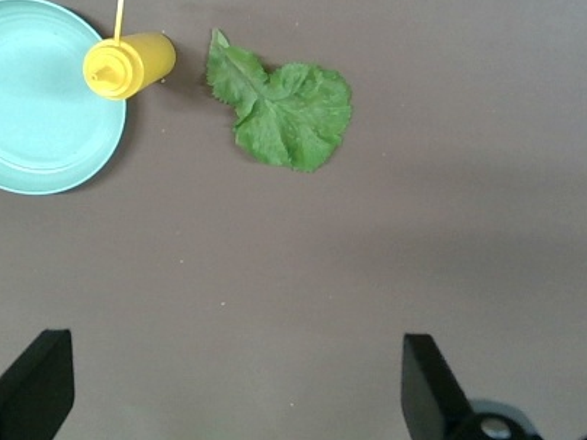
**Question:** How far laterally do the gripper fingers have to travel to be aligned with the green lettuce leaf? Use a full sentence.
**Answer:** The horizontal offset in the image from the tool tip to the green lettuce leaf is 2.9 cm to the right.

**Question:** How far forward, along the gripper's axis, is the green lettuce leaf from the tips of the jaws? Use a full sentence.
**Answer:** The fingertips would draw level with the green lettuce leaf after a forward move of 41.6 cm.

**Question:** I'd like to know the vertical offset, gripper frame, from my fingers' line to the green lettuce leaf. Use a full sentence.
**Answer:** On the wrist cam picture, the green lettuce leaf is away from where the fingers aim, vertically, by 4.5 cm up.

